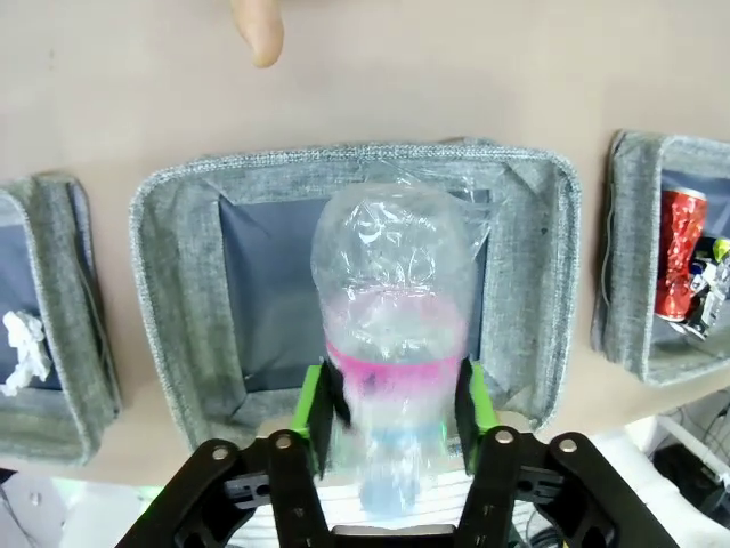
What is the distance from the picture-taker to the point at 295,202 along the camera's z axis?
0.293 m

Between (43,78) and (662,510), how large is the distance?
0.860 metres

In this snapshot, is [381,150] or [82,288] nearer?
[381,150]

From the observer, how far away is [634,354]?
1.009ft

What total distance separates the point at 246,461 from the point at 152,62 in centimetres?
29.5

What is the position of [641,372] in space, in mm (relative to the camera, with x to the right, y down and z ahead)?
(236, 80, 300)

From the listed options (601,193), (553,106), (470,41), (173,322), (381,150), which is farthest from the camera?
(601,193)

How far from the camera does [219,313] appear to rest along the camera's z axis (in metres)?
0.306

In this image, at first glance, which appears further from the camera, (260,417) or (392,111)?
(260,417)

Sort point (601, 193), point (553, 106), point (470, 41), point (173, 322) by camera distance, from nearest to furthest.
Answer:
point (173, 322) → point (470, 41) → point (553, 106) → point (601, 193)

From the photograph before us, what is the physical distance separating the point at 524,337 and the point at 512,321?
0.054 feet

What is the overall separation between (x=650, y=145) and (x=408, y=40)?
0.211 m

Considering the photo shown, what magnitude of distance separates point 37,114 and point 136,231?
0.621ft

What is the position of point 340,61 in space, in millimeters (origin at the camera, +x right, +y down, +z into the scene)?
(-22, -162, 276)

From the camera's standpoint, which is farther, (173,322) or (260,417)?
(260,417)

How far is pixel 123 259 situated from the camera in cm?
29.3

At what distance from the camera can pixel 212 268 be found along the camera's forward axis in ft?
0.969

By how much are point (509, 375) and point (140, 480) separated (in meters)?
0.385

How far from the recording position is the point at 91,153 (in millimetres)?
265

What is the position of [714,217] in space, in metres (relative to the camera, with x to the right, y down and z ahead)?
(0.394, -0.073, 0.352)

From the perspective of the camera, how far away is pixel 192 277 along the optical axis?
28.9cm

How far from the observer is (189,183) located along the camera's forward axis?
0.252m

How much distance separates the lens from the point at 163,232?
0.248 metres
